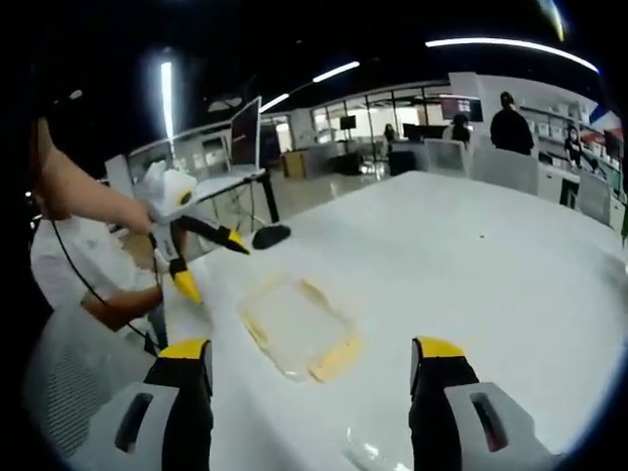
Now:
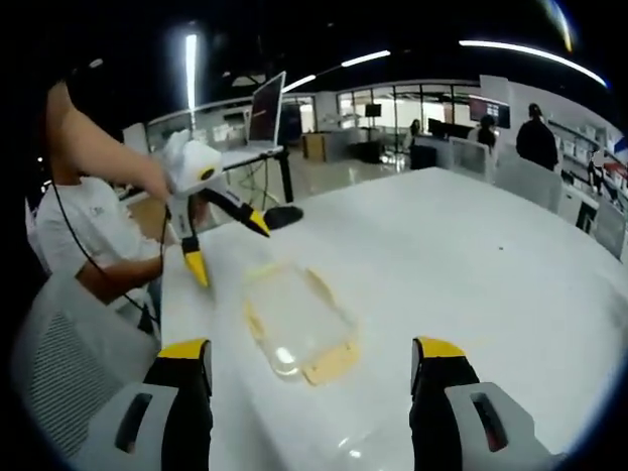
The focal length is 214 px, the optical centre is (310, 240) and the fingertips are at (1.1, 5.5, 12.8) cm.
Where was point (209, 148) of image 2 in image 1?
[186, 175]
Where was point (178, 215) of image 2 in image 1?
[163, 240]
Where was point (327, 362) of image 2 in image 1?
[330, 360]
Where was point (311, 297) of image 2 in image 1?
[309, 305]
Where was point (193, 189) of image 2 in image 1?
[174, 214]
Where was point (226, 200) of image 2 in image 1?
[204, 225]
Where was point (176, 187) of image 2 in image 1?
[158, 213]
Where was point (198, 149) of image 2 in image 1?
[175, 177]
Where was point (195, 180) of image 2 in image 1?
[175, 205]
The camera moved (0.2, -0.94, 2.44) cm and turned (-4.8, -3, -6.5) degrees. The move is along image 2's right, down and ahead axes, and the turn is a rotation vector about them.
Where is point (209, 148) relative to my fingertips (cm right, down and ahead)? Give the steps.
Same point in image 1: (186, 175)
Lens distortion: too large to triangulate
Depth ≈ 23.9 cm
Right of the camera ≈ -13.2 cm
Down from the camera ≈ -12.0 cm
From the fingertips = (right, down, depth) − fingertips = (-13.2, -12.0, 23.9) − (1.1, 5.5, 12.8) = (-14.3, -17.5, 11.1) cm
Would the fingertips close on that exact spot? no
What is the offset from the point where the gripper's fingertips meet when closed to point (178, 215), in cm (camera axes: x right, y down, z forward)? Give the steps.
Same point in image 1: (163, 240)
Lens distortion: too large to triangulate
Depth ≈ 25.3 cm
Right of the camera ≈ -18.1 cm
Down from the camera ≈ -3.5 cm
From the fingertips = (right, down, depth) − fingertips = (-18.1, -3.5, 25.3) − (1.1, 5.5, 12.8) = (-19.2, -9.0, 12.5) cm
Would the fingertips close on that exact spot? no
